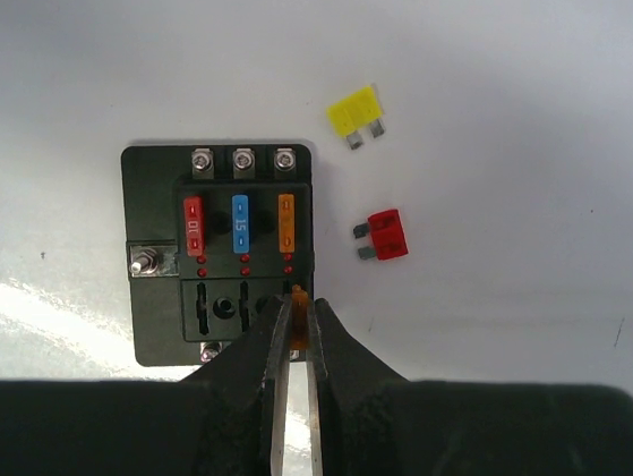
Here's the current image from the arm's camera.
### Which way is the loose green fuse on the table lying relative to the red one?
There is no loose green fuse; the loose fuse near the red one is yellow, and it lies above it in the photo.

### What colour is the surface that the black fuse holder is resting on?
White or light grey

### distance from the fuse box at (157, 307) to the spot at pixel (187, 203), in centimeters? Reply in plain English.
The vector from the fuse box at (157, 307) to the spot at pixel (187, 203) has a length of 4.9 centimeters.

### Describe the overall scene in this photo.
A black fuse block sits on a pale surface with several coloured blade fuses in its upper row. Two more fuses lie loose to its right. Dark gripper fingers reach in from the bottom, with an orange fuse at their tips.

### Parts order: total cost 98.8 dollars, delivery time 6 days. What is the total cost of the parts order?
The total cost of the parts order is 98.8 dollars.

